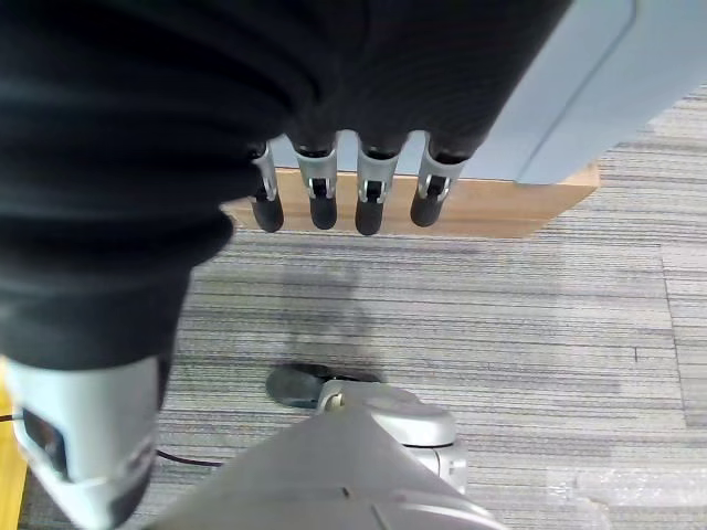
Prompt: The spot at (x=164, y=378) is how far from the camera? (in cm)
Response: 6.4 centimetres

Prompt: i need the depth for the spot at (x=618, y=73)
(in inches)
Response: 10.5 inches

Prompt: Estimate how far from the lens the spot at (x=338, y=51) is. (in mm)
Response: 58 millimetres

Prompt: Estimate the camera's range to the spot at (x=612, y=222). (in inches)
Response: 25.2 inches

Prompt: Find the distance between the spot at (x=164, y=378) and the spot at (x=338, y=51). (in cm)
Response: 6.5 centimetres

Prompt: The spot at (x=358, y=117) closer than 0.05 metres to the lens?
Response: No

